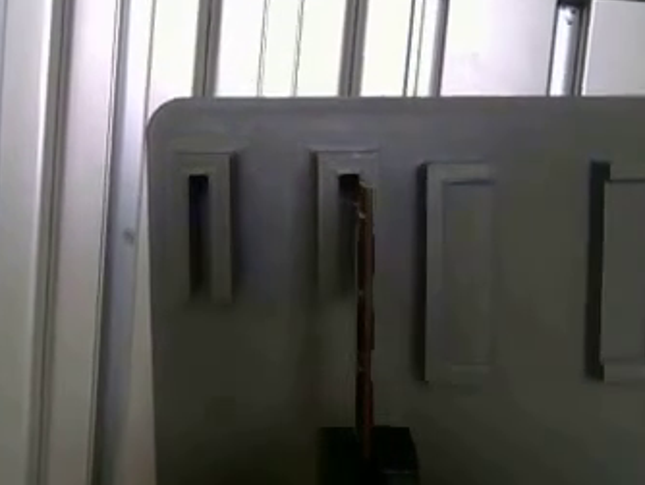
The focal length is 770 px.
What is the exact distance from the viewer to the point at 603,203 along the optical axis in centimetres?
20.3

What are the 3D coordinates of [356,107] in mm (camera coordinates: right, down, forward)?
(9, -36, 200)

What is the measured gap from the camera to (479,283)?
0.661 feet

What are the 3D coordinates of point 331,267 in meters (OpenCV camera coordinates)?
(0.002, 0.006, 0.203)

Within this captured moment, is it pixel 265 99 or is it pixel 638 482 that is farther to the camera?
pixel 638 482

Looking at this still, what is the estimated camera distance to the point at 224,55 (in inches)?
8.09

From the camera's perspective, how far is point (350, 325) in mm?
208

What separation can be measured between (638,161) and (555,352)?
0.056 metres

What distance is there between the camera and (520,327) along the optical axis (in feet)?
0.690

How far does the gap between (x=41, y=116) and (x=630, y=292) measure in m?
0.166

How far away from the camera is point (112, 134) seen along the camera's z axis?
0.207 meters

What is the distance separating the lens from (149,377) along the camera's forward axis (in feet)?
0.703

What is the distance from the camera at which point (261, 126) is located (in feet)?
0.651

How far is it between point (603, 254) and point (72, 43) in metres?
0.153

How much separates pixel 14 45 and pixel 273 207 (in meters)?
0.083

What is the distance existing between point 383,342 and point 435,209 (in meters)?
0.039

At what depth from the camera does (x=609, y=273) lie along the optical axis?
0.673 ft

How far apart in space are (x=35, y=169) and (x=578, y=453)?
170 mm

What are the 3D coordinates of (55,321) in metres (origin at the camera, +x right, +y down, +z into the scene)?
(-0.075, 0.022, 0.212)
